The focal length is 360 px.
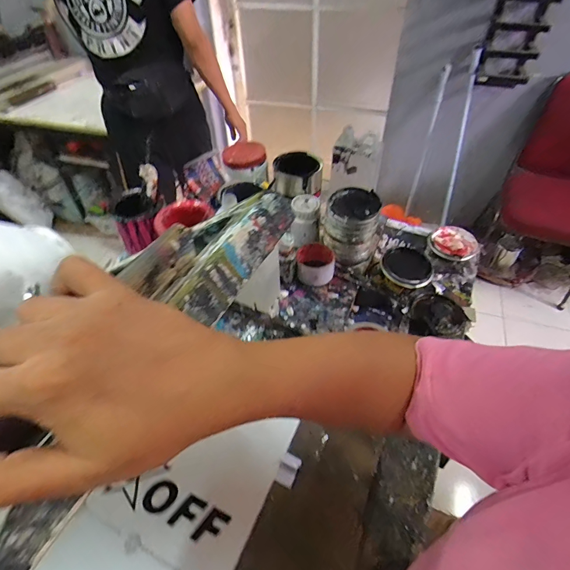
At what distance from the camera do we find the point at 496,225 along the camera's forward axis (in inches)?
72.58

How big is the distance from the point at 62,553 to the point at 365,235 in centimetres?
67.3

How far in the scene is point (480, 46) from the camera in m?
1.387

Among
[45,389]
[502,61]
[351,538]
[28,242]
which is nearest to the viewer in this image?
[45,389]

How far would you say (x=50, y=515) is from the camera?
179mm

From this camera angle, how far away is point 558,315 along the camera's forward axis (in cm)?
177.5

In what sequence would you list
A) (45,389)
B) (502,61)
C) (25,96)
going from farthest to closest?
1. (25,96)
2. (502,61)
3. (45,389)

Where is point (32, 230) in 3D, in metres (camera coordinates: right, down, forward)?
(-0.621, -0.134, 0.890)

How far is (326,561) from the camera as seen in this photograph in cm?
45.0

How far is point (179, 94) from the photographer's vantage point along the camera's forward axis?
123.4 cm

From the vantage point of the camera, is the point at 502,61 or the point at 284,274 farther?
the point at 502,61

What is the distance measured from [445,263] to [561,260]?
5.120 feet

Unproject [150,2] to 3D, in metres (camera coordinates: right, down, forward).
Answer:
(-0.400, -0.844, 1.077)

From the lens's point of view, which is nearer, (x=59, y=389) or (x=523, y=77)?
(x=59, y=389)

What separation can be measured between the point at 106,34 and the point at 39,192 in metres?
1.510

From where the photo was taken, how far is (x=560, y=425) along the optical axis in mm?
236

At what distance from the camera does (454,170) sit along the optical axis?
1715 mm

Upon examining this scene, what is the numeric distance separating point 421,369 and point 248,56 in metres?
2.143

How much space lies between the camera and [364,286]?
73.3 cm

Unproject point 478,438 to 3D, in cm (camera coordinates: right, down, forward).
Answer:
(14.9, 11.9, 27.9)

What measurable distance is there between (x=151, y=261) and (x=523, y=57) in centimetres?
173.3

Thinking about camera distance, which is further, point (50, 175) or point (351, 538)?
point (50, 175)

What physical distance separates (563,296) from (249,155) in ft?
5.820
